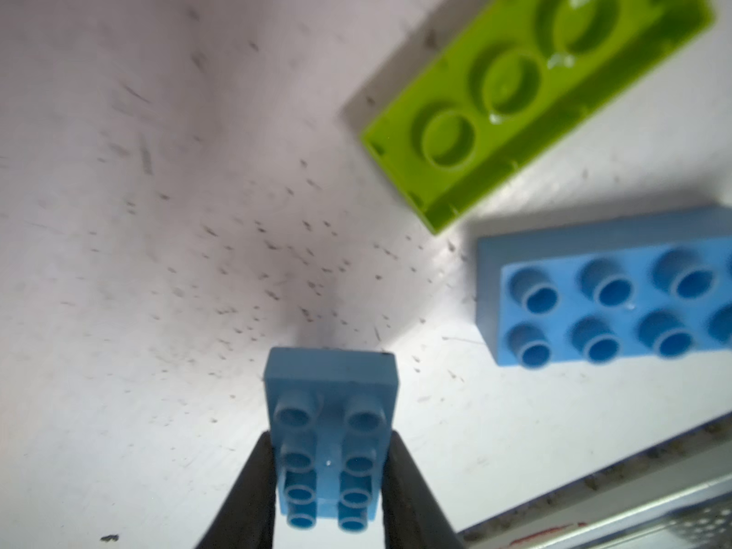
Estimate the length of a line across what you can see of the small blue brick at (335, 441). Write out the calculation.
Physical span ≈ 3.1 cm
Endpoints: (271, 439), (389, 444)
Span in the image = √((389 − 271)² + (444 − 439)²) = 118 px
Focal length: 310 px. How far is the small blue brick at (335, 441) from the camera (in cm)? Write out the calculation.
Distance = focal length × physical span ÷ span in the image = 310 × 3.1 ÷ 118 = 8.1 cm
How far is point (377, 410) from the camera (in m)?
0.073
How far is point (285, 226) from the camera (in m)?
0.100
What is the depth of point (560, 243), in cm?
8.1
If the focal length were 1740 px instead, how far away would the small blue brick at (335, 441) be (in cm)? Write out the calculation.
Distance = focal length × physical span ÷ span in the image = 1740 × 3.1 ÷ 118 = 45.7 cm
